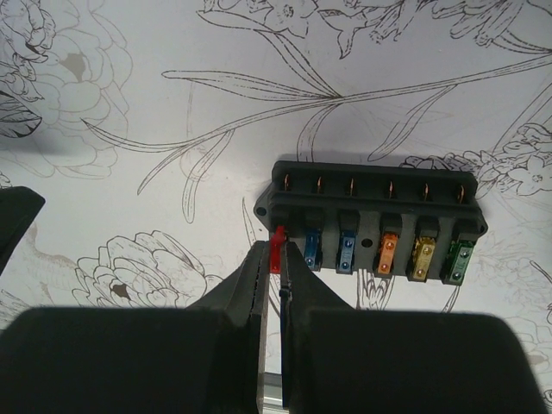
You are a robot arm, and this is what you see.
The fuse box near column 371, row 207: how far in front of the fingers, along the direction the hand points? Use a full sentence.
Projected onto the approach axis, the distance from the fingertips to the fuse box near column 371, row 207 comes to 0.014 m.
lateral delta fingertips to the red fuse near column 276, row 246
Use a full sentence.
The sideways correction needed to align the end effector with the red fuse near column 276, row 246 is 0.005 m right.
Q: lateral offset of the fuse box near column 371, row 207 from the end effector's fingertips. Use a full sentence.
Taken left-right from the claw, the fuse box near column 371, row 207 is located 0.046 m right.
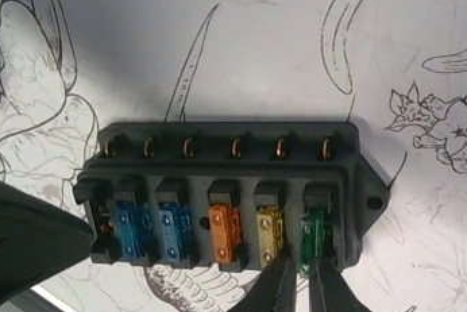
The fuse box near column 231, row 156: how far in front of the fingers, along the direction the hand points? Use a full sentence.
Projected onto the approach axis, the distance from the fingertips to the fuse box comes to 0.042 m.
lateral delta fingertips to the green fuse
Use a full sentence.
The sideways correction needed to align the end effector with the green fuse is 0.007 m right.
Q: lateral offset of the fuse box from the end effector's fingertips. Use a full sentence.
Taken left-right from the claw, the fuse box is located 0.020 m left.
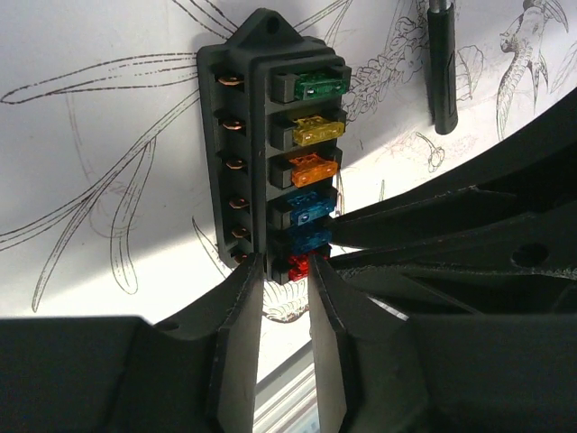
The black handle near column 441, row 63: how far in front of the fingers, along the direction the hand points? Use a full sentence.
Projected onto the approach axis, the distance from the fingertips to the black handle near column 441, row 63 comes to 0.102 m.
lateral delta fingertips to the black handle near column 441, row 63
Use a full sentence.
The sideways correction needed to align the end effector with the black handle near column 441, row 63 is 0.088 m right.
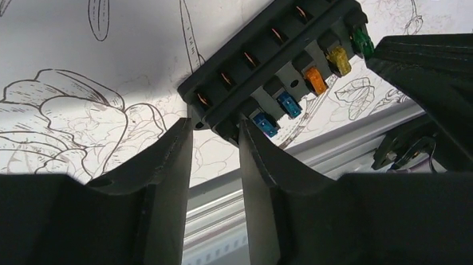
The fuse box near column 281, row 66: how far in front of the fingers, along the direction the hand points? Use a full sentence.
Projected onto the approach axis, the distance from the fingertips to the fuse box near column 281, row 66 comes to 0.017 m.
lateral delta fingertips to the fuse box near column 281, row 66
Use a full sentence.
The sideways correction needed to align the end effector with the fuse box near column 281, row 66 is 0.036 m right.
